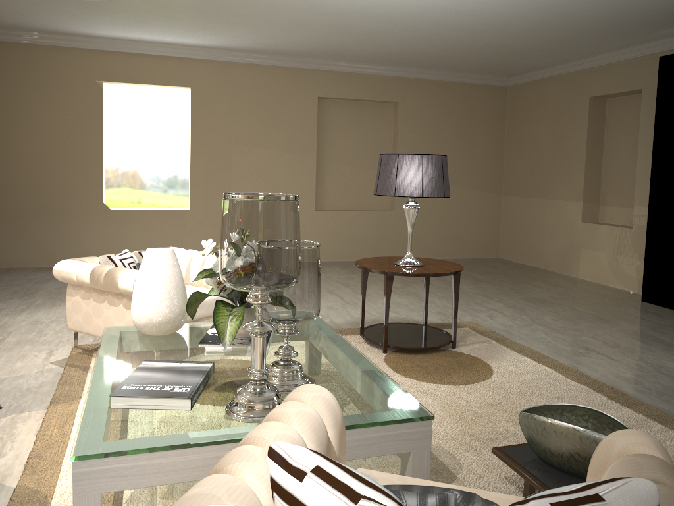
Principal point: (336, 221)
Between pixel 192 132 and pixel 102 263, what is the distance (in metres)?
3.47

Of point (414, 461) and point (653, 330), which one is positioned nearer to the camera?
point (414, 461)

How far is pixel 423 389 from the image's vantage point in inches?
114

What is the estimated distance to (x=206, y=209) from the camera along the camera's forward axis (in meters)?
6.52

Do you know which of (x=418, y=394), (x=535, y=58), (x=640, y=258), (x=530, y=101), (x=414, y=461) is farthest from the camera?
(x=530, y=101)

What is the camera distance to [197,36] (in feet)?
19.0

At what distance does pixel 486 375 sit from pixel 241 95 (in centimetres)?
448

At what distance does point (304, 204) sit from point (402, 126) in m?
1.57

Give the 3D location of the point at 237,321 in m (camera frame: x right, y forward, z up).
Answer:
(-0.39, 2.30, -0.39)

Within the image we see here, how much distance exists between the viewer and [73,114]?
602cm

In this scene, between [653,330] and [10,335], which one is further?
[653,330]

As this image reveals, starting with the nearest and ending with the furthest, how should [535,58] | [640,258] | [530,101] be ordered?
[640,258] → [535,58] → [530,101]

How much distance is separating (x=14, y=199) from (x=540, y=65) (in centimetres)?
589

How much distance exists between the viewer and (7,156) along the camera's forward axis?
5.87m

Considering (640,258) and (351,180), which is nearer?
(640,258)

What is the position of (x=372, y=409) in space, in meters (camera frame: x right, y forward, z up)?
(0.33, 5.47, -1.76)

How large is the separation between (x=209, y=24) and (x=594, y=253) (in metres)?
4.48

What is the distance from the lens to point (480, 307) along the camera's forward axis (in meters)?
4.78

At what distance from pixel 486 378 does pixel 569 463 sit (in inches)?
51.9

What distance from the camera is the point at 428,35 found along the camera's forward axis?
214 inches

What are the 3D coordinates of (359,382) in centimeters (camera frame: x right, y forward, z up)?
(21, 549, -151)

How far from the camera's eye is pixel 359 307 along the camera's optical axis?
183 inches

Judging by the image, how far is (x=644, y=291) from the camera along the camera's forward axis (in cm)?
518
